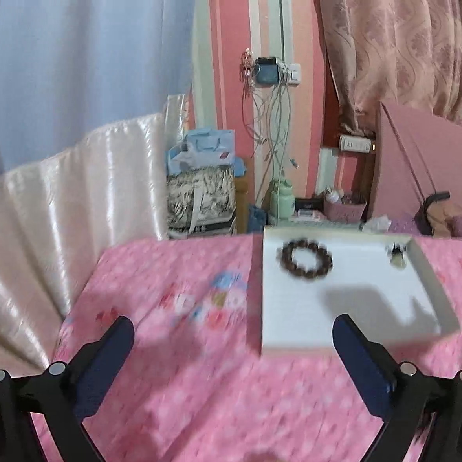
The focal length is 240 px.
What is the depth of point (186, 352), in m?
0.292
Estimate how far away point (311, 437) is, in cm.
20.4
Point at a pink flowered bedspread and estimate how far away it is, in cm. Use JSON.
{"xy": [193, 406], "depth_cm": 23.8}
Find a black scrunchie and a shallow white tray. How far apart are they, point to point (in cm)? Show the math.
Black scrunchie: at (324, 257), depth ≈ 40.4 cm
Shallow white tray: at (398, 307), depth ≈ 32.5 cm
Difference across the image ≈ 14.0 cm
Depth difference = 40.4 - 32.5 = 7.9 cm
Straight-line distance = sqrt(difference across the image^2 + depth difference^2) = sqrt(14.0^2 + 7.9^2) = 16.1 cm
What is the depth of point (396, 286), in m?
0.358
